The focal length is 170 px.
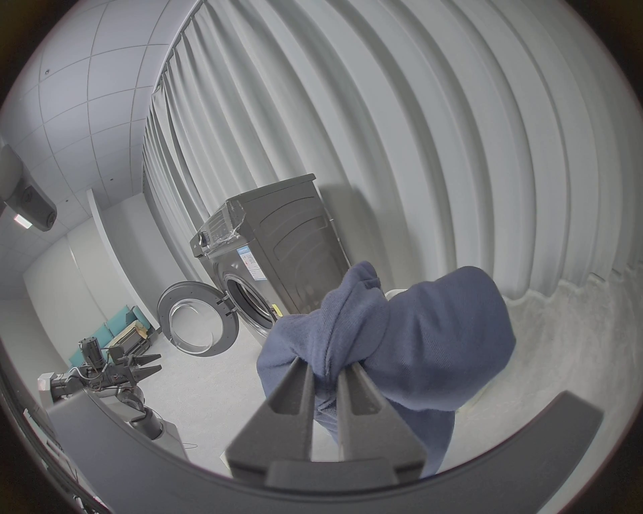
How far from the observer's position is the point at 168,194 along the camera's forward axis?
1.542m

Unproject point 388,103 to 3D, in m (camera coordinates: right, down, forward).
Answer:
(0.246, -0.564, 0.484)

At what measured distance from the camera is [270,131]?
2.553 feet

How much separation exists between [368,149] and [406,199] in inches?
10.50

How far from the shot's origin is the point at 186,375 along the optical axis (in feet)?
3.450

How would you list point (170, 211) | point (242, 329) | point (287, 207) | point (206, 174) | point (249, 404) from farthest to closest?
point (170, 211) → point (242, 329) → point (206, 174) → point (249, 404) → point (287, 207)

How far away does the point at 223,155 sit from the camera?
3.321 ft

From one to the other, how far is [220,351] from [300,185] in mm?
962

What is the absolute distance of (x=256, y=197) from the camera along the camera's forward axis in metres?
0.463

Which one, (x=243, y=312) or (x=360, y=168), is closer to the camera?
(x=360, y=168)

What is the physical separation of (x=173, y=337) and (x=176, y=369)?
3.166ft

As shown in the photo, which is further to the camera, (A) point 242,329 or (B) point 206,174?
(A) point 242,329

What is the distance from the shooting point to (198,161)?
1148 mm

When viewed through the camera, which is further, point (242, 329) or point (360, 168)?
point (242, 329)

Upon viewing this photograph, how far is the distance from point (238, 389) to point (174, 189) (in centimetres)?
192.5

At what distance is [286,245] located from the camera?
53.1 centimetres

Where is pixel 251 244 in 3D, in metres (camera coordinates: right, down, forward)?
(-0.186, -0.030, 0.442)

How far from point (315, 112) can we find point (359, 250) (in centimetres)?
70.5

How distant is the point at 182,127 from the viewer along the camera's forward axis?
41.97 inches

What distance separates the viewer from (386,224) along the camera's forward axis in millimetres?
720

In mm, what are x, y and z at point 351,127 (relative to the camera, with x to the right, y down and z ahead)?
(121, -508, 587)

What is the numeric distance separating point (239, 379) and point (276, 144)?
4.613 ft

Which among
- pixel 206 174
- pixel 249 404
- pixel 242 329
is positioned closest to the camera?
pixel 249 404
